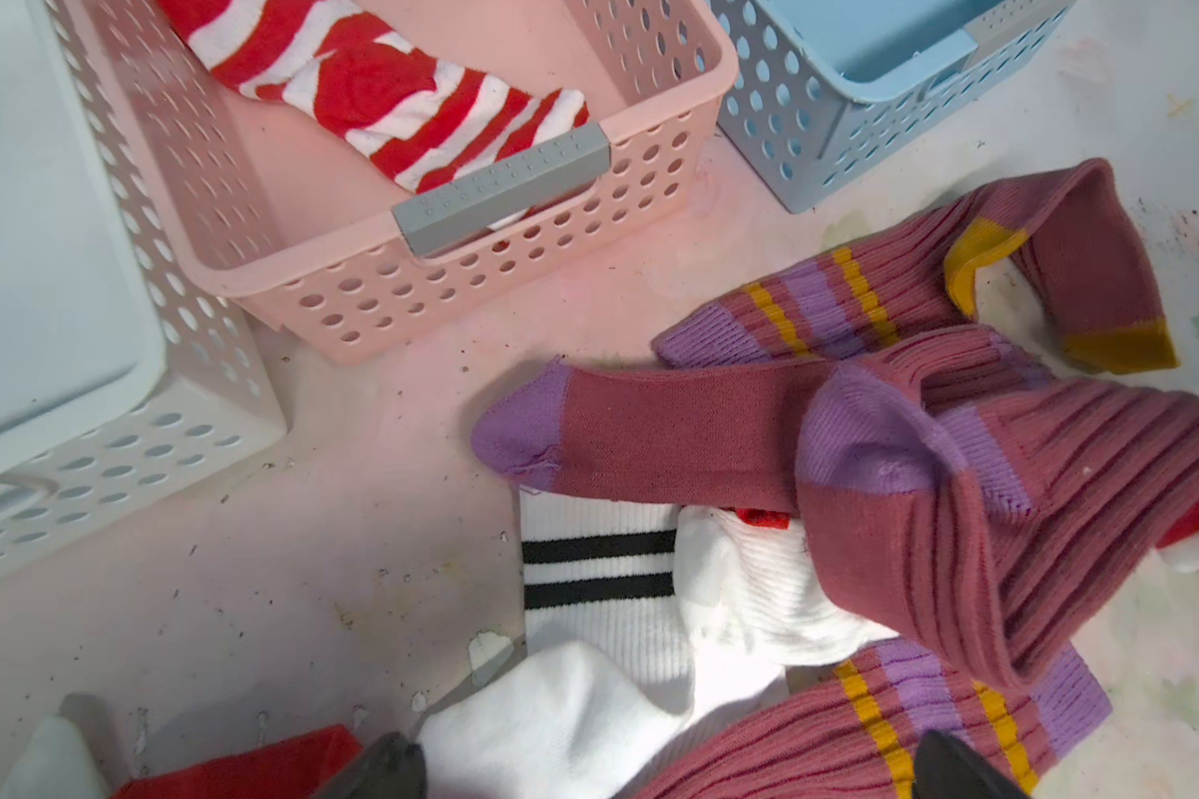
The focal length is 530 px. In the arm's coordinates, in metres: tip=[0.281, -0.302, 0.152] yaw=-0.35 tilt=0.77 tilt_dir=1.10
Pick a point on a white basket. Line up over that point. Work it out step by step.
White basket: at (196, 418)
Where the gripper would land: (636, 664)
Offset right in the image ≈ -0.160 m
Offset up in the image ≈ 0.083 m
Image right, in the arm's axes = (cos(yaw), sin(yaw)) = (cos(-0.35), sin(-0.35)) = (0.939, -0.343)
Image up, in the arm's axes = (-sin(yaw), cos(yaw)) = (0.343, 0.939)
Move = offset right × image right + offset up × image up = -0.160 × (0.939, -0.343) + 0.083 × (0.343, 0.939) = (-0.122, 0.133) m
New position = tip + move = (0.281, -0.302) + (-0.122, 0.133) = (0.159, -0.169) m
Length of the move = √((-0.122)² + 0.133²) = 0.180 m
Already lined up (within 0.02 m)? 0.180 ≥ 0.02, so no
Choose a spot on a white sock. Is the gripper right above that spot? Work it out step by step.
White sock: at (753, 602)
Where the gripper would land: (636, 664)
Offset right in the image ≈ 0.047 m
Offset up in the image ≈ 0.022 m
Image right, in the arm's axes = (cos(yaw), sin(yaw)) = (cos(-0.35), sin(-0.35)) = (0.939, -0.343)
Image up, in the arm's axes = (-sin(yaw), cos(yaw)) = (0.343, 0.939)
Move = offset right × image right + offset up × image up = 0.047 × (0.939, -0.343) + 0.022 × (0.343, 0.939) = (0.052, 0.005) m
New position = tip + move = (0.281, -0.302) + (0.052, 0.005) = (0.333, -0.297) m
Length of the move = √(0.052² + 0.005²) = 0.052 m
Lined up (within 0.02 m)? 0.052 ≥ 0.02, so no
